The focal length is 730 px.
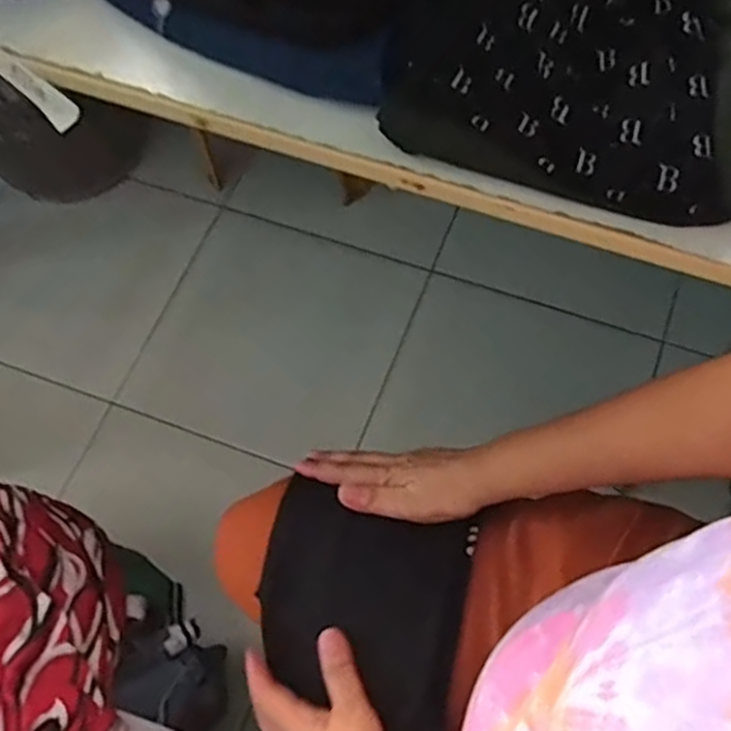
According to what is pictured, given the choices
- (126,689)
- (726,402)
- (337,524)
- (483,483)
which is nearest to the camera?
(726,402)

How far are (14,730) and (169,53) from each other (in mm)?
522

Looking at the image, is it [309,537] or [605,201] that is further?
[309,537]

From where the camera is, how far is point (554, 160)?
44.9 cm

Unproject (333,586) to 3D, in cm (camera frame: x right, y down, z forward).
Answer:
(-2.3, 16.7, 55.2)

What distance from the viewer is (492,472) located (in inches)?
20.43

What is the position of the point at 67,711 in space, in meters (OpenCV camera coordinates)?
(-0.236, 0.276, 0.597)

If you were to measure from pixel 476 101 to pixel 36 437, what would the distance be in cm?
111.8

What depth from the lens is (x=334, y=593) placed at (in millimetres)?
551

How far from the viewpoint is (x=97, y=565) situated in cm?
70.9

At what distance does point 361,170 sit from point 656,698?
366 mm

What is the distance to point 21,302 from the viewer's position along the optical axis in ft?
3.882

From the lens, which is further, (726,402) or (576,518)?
(576,518)

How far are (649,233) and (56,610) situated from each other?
56.7cm

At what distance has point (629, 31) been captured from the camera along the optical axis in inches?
18.07

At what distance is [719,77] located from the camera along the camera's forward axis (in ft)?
1.486

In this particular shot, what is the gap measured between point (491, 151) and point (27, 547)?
53.8 centimetres

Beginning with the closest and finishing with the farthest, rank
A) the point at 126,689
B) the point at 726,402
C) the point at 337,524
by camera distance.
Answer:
the point at 726,402
the point at 337,524
the point at 126,689

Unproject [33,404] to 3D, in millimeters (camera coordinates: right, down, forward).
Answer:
(-580, 69, 1330)

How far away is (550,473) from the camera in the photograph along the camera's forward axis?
0.498 meters

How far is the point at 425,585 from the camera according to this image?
0.562m

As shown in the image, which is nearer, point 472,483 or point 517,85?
point 517,85

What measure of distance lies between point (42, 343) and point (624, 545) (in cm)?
98.4
